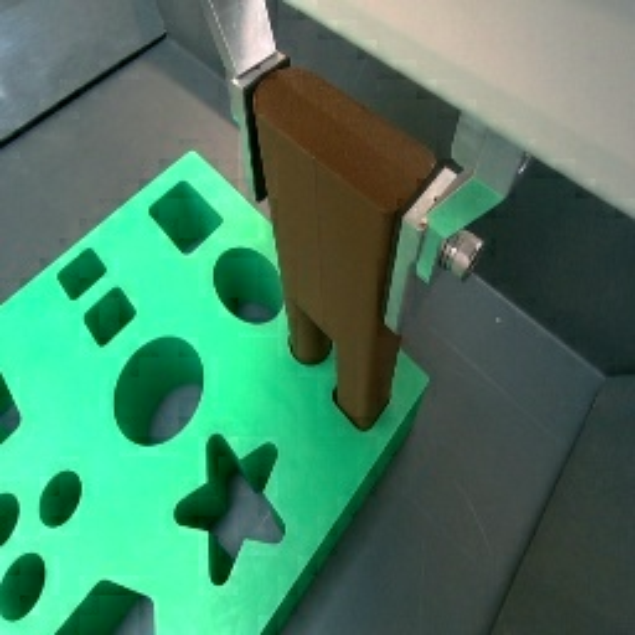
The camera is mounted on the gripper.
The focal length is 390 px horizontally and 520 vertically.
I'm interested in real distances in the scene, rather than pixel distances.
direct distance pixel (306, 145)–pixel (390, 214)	3.3 cm
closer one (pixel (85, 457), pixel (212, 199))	Pixel (85, 457)
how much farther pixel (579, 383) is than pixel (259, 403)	5.2 cm
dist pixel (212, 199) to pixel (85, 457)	15.7 cm
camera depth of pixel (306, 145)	12.1 cm
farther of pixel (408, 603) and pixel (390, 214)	Pixel (408, 603)
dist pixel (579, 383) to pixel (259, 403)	22.6 cm
